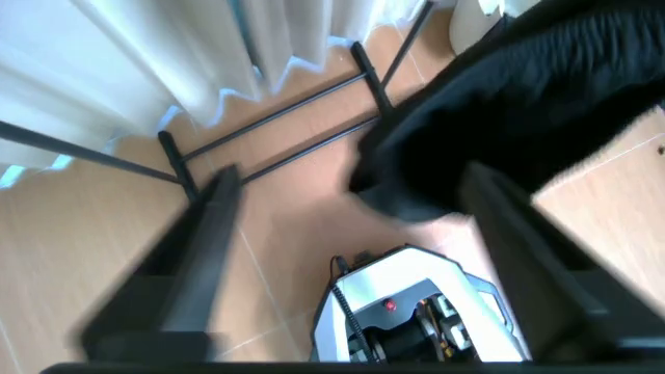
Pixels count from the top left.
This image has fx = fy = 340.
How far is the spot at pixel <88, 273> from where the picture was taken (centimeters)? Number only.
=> 116.5
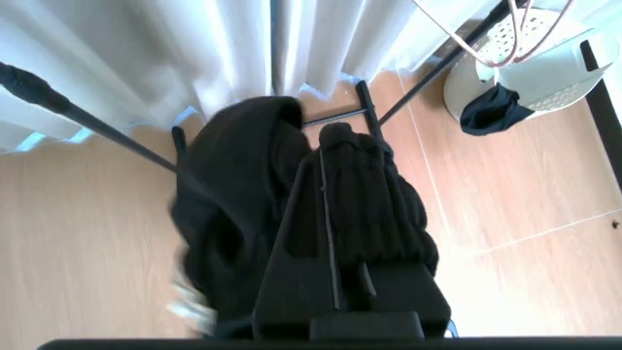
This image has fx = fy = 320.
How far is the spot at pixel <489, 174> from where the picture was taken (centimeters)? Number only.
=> 134.5
